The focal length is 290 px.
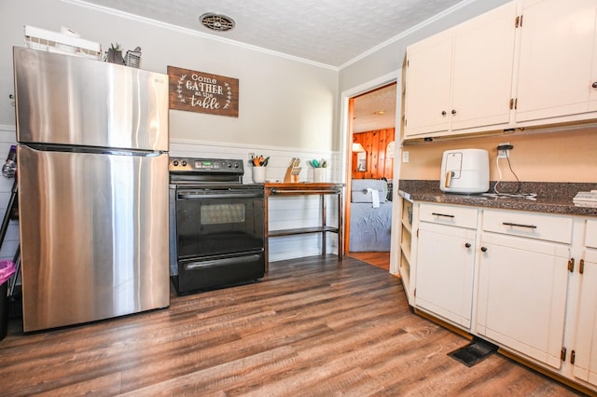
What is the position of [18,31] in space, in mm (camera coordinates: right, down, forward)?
(-2168, -1295, 2256)

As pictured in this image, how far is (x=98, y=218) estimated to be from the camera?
1871mm

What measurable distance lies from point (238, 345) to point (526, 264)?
1620 mm

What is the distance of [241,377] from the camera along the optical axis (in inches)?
56.5

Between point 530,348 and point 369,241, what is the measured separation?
8.11 feet

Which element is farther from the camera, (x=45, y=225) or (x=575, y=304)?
(x=45, y=225)

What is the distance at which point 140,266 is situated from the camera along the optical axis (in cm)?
202

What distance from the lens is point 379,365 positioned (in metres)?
1.54

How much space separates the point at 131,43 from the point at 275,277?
2.55 metres

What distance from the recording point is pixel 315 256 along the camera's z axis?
3.67 metres

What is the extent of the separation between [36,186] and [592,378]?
3.00 metres

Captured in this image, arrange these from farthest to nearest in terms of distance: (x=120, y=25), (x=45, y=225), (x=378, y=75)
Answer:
1. (x=378, y=75)
2. (x=120, y=25)
3. (x=45, y=225)

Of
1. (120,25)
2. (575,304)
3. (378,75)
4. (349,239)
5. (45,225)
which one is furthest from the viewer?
(349,239)

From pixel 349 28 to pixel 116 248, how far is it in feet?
8.95

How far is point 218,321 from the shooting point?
2.00 m

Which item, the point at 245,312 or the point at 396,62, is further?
the point at 396,62

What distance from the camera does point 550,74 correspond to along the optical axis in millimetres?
1680

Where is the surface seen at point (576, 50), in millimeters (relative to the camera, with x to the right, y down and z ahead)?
(1509, -804, 1586)

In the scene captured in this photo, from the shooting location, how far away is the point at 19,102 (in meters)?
1.67

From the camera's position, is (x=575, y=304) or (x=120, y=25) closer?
(x=575, y=304)

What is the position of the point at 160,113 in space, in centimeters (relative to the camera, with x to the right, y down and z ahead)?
(-95, -59, 202)

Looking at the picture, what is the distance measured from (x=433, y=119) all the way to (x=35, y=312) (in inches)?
119

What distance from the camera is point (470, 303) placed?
1739 mm
